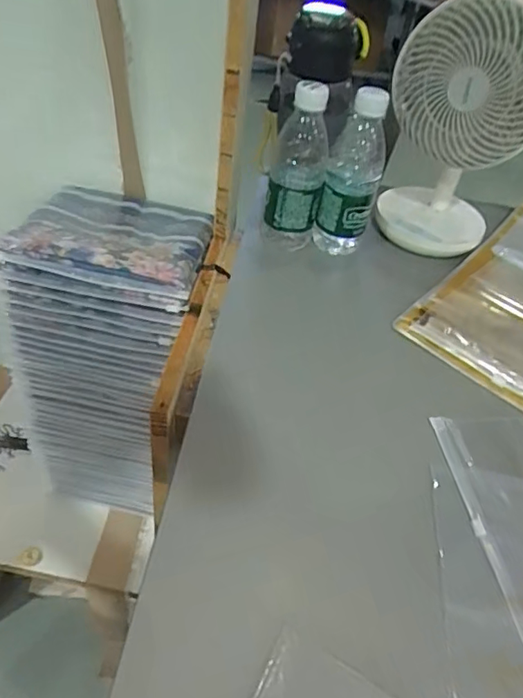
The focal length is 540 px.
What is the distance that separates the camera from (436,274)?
2.042ft

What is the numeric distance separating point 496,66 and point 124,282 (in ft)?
1.365

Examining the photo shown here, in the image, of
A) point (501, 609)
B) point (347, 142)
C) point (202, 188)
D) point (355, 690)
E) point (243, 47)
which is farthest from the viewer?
point (202, 188)

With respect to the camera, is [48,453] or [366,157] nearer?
[366,157]

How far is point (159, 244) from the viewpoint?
57.1cm

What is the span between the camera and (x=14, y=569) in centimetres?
70.4

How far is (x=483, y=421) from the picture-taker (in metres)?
0.475

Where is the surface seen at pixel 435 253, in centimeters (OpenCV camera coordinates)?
(20.5, -11.3, 64.1)

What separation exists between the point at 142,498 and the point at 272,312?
362mm

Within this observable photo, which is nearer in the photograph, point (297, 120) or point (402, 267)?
point (297, 120)

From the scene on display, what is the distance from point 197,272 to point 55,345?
0.560ft

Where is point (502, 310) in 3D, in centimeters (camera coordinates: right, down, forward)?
(25.5, -4.1, 57.5)

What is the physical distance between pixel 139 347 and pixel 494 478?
1.155 ft

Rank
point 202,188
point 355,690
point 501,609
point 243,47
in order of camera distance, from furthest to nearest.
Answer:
point 202,188, point 243,47, point 501,609, point 355,690

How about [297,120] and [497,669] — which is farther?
[297,120]

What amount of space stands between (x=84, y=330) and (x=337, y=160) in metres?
0.327

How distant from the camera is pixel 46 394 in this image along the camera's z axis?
633 mm

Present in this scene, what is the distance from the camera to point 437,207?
69.3 centimetres

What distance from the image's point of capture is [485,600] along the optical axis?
1.206 ft

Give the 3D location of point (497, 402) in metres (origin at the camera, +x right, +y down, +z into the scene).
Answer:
(0.215, 0.049, 0.493)

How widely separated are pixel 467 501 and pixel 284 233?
0.359 metres

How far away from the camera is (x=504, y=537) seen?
1.309ft

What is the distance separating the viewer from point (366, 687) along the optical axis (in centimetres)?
31.3
